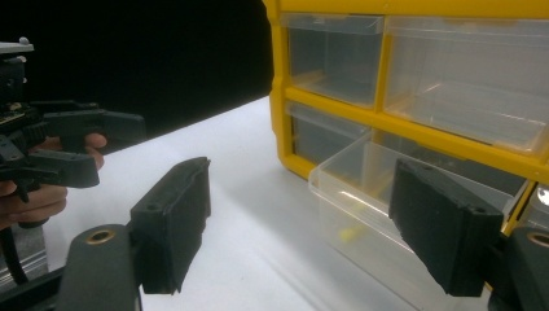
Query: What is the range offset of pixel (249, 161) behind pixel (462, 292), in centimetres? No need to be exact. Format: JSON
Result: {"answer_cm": 35}
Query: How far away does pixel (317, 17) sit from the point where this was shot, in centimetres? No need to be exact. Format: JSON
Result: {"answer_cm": 26}
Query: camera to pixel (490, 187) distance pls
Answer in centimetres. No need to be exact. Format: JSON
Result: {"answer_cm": 21}
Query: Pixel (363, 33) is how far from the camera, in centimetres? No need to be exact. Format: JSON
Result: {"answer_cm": 23}
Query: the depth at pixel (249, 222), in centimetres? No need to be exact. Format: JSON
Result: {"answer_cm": 32}
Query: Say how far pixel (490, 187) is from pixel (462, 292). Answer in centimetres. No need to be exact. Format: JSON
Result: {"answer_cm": 18}
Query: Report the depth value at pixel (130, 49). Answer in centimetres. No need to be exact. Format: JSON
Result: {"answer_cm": 45}
